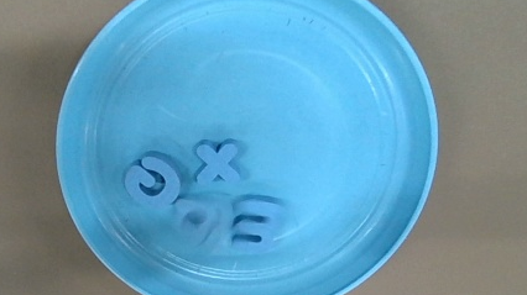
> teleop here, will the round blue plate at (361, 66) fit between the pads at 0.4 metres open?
yes
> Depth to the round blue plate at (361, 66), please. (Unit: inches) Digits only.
9.3
